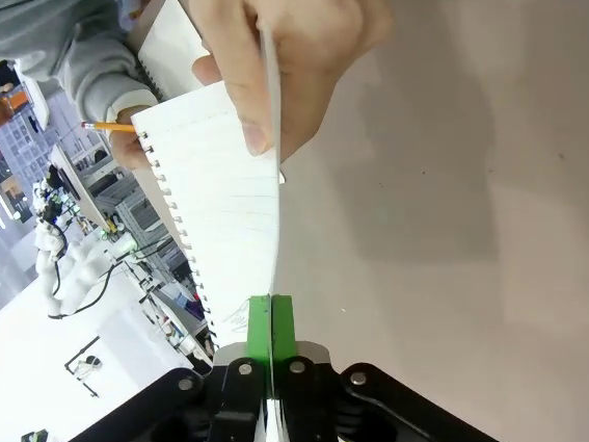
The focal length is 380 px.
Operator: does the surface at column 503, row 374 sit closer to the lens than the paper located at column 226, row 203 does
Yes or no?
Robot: no
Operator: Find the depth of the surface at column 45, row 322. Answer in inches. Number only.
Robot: 84.4
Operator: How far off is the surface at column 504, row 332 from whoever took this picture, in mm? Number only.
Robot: 251
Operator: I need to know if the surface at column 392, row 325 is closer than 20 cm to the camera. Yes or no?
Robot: no
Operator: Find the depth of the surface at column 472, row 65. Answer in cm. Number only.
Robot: 16.3
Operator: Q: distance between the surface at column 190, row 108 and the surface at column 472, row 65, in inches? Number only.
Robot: 5.5
